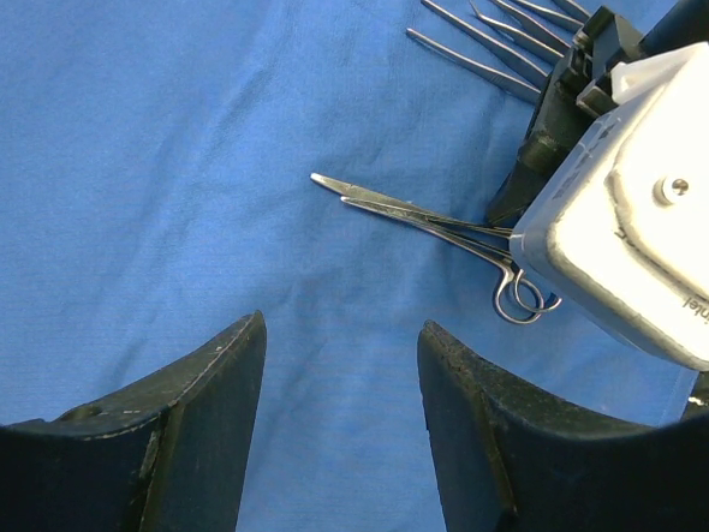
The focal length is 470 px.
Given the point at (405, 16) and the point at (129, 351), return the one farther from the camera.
Probably the point at (405, 16).
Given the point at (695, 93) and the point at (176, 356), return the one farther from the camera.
Probably the point at (176, 356).
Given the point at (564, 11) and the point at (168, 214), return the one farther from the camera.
Probably the point at (564, 11).
